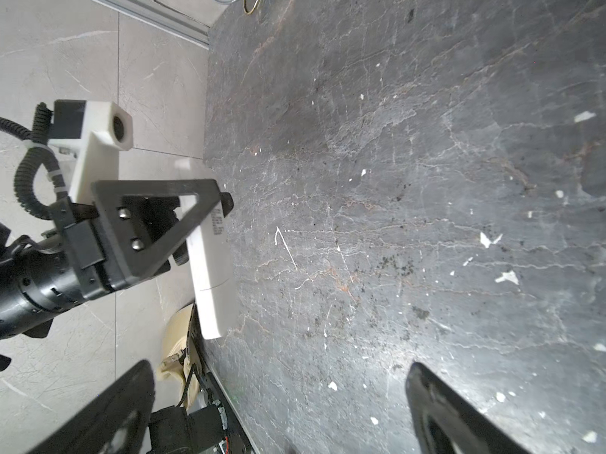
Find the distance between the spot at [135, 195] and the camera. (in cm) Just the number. 15.9
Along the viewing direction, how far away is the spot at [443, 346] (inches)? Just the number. 7.9
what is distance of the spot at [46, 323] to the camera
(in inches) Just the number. 7.0
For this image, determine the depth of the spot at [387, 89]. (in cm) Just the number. 23.5
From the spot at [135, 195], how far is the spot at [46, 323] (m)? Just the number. 0.126
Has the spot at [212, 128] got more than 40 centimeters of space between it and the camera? Yes.
